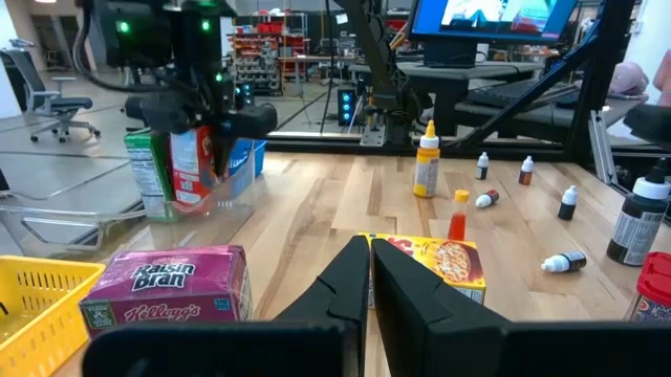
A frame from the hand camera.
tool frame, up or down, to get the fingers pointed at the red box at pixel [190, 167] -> It's down.
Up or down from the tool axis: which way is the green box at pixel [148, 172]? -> Go down.
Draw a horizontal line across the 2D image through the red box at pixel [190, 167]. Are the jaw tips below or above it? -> In the 2D image, the jaw tips are below the red box at pixel [190, 167].
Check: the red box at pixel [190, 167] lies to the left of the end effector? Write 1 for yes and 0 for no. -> 1
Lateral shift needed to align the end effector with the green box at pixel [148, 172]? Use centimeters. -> About 26.7 cm to the left, I think.
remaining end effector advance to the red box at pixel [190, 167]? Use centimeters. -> Around 32.9 cm forward.
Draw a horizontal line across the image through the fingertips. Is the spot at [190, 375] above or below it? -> The spot at [190, 375] appears below the fingertips in the image.
